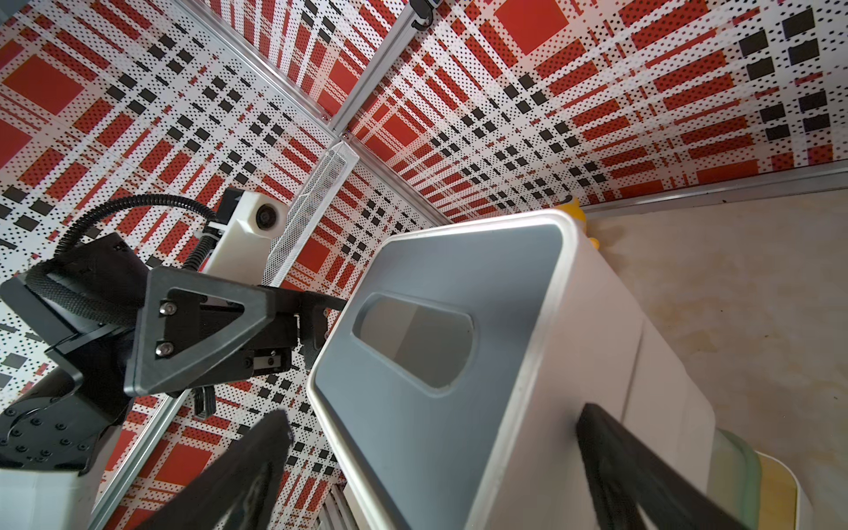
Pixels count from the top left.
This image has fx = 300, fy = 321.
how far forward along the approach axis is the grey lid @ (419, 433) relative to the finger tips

About 9 millimeters

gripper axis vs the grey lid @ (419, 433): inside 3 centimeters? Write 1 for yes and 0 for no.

1

